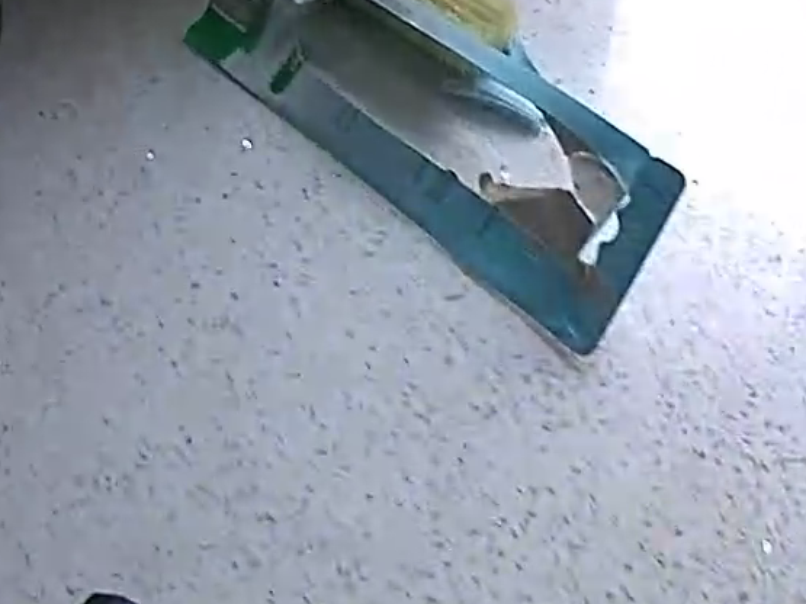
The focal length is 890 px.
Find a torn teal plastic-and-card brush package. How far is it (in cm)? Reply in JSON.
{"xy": [549, 208], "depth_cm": 28.6}
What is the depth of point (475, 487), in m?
0.27
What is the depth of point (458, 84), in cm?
30.6
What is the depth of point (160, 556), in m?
0.25
